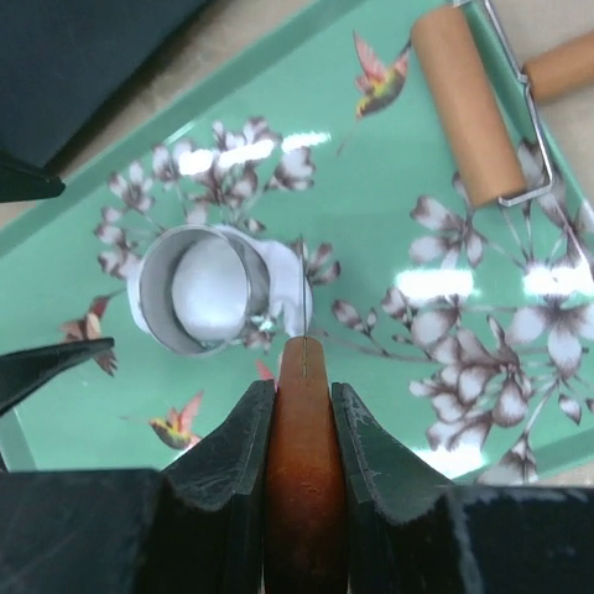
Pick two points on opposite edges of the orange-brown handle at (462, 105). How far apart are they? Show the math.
Actual size ≈ 2.9 cm
Edge pixels: (438, 114), (493, 94)
Size in the image = √((493 − 438)² + (114 − 94)²) = 59 px
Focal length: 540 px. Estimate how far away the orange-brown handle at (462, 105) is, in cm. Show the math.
Depth = focal length × actual size / size in the image = 540 × 2.9 / 59 = 26.5 cm
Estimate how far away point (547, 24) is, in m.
0.297
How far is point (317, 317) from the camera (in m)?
0.349
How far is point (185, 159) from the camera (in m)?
0.378
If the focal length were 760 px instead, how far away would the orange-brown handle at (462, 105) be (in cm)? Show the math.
Depth = focal length × actual size / size in the image = 760 × 2.9 / 59 = 37.4 cm
